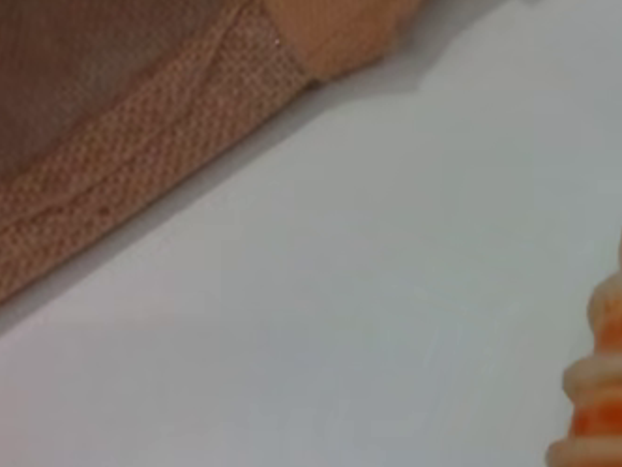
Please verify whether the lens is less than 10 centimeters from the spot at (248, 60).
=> No.
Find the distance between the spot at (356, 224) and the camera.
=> From where the picture was taken, the spot at (356, 224) is about 25.0 centimeters away.
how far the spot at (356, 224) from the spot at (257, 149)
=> Measured in 3D, the distance from the spot at (356, 224) to the spot at (257, 149) is 3.2 centimeters.
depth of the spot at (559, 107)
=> From the lens, the spot at (559, 107) is about 25.7 centimeters away.
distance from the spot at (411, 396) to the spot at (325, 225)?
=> Straight-line distance, the spot at (411, 396) to the spot at (325, 225): 4.6 centimeters.
